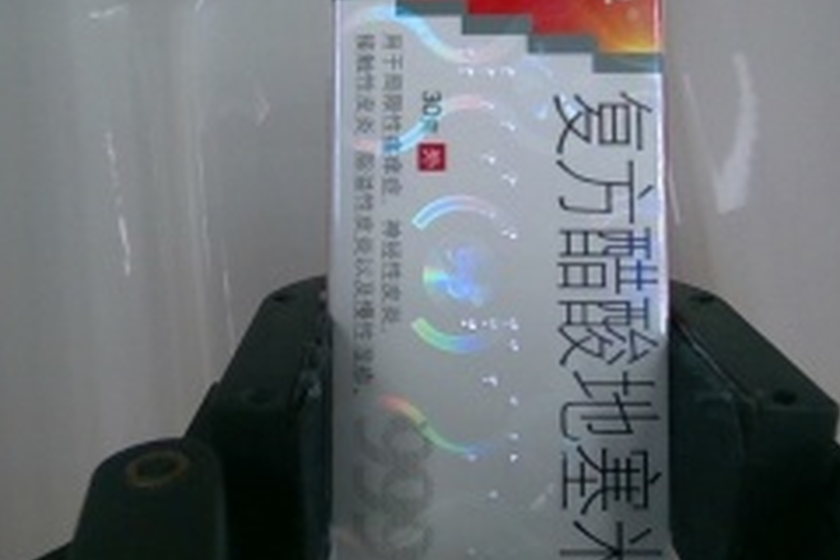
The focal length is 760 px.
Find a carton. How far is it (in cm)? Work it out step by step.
Position in the image: (495, 225)
Edges: (330, 294), (666, 294)
Size in pixels = 666 - 330 = 336 px
Real size ≈ 3.9 cm
Distance = focal length * real size / size in pixels = 760 * 3.9 / 336 = 8.8 cm
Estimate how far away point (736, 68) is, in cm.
25.8
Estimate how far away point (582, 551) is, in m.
0.084
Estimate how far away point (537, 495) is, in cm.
8.5
